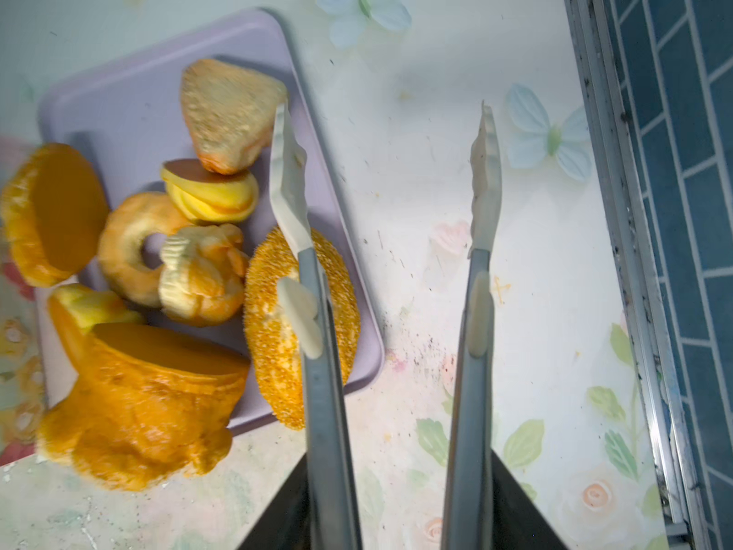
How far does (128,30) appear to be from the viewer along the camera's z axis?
14.48 inches

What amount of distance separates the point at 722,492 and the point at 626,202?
0.939ft

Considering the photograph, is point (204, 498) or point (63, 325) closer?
point (63, 325)

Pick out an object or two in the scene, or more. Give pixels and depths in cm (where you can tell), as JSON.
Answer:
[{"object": "metal rail", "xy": [623, 239], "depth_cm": 29.5}, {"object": "seeded loaf", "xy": [270, 305]}, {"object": "ring doughnut", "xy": [130, 257]}]

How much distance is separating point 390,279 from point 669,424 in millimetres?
319

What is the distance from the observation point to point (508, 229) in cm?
30.1

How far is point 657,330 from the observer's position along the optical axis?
30.7 centimetres

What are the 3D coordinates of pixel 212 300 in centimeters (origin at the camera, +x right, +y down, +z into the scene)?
(-12.1, 2.1, 26.0)

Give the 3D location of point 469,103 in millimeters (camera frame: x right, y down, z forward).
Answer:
(108, -165, 318)

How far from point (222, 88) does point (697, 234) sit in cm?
45.8

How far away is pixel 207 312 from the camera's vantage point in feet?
0.855

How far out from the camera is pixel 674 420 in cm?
30.0

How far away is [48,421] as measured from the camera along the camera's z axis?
228 millimetres

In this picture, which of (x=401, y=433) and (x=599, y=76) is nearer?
(x=401, y=433)

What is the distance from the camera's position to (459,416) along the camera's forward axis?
0.078m

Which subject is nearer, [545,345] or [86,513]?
[545,345]

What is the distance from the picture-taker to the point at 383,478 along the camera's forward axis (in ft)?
0.956

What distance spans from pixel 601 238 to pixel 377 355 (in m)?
0.248
